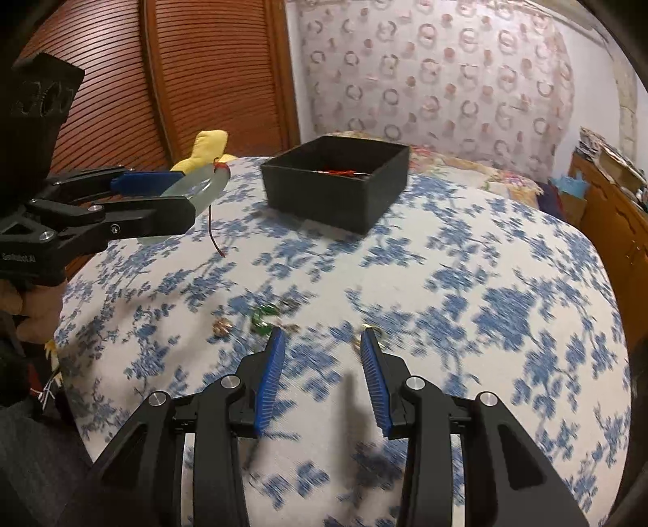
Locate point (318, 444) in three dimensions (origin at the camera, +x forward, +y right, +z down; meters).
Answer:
(0.110, -0.002, 0.091)

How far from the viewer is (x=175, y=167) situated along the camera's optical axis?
0.558 metres

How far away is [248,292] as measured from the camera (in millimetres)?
194

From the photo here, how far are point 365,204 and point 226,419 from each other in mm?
189

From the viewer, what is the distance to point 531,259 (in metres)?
0.185

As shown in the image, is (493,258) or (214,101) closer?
(493,258)

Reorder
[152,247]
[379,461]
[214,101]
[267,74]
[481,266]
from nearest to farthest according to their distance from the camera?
[379,461]
[481,266]
[152,247]
[214,101]
[267,74]

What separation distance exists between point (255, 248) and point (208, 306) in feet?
0.246

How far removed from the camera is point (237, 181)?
37.0cm

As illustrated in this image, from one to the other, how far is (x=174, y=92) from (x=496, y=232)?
1.057 m

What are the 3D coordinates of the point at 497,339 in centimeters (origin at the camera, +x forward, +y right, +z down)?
(13.8, 12.1, 4.6)

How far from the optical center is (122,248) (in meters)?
0.277

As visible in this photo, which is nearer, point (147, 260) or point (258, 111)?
point (147, 260)

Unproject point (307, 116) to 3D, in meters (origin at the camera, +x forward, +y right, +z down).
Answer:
(2.047, -0.148, -1.504)

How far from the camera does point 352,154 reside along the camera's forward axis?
0.305 m

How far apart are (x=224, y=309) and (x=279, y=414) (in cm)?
9.4

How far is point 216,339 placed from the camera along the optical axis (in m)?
0.164

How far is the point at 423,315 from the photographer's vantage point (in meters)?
0.162

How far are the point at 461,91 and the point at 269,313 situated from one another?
2107 mm

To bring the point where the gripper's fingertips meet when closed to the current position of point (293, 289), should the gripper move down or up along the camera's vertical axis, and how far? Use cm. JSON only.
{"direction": "up", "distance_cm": 2.4}

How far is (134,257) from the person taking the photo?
0.836 feet

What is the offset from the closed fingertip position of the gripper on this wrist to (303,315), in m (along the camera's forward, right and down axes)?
(0.045, -0.015, -0.007)

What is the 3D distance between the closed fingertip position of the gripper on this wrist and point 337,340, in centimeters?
3.0

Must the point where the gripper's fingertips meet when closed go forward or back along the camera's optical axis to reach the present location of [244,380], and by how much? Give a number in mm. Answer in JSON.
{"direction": "back", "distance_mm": 52}

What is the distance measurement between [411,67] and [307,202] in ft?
6.604

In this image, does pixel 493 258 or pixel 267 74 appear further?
pixel 267 74

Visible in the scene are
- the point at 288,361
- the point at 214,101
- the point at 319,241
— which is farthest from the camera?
the point at 214,101
